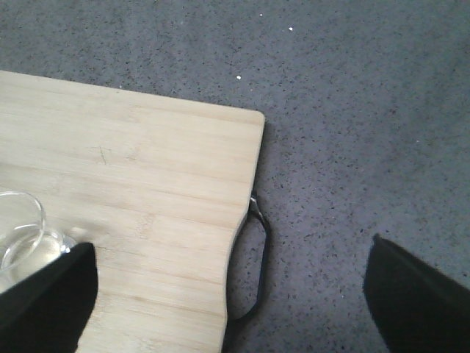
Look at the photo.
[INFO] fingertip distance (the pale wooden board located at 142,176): 7.2 in.
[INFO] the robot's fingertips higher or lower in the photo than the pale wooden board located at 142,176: Lower.
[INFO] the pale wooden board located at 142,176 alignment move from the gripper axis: 2.9 in left, 1.3 in down.
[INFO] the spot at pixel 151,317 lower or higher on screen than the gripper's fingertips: Lower.
